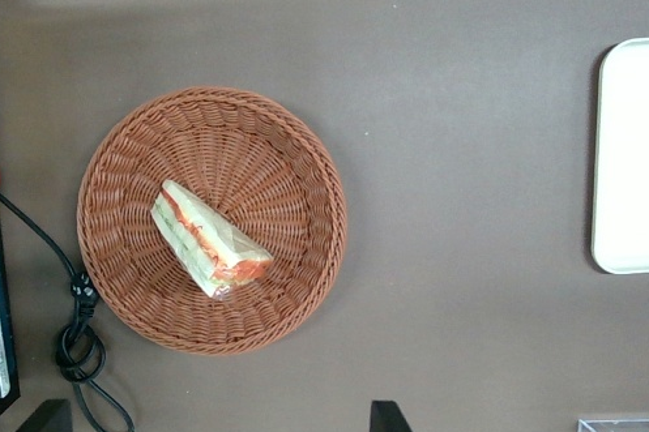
horizontal and vertical TCP correction for the basket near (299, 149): right 2.1 in and up 3.6 in
the basket approach depth from the gripper tips: 15.7 in
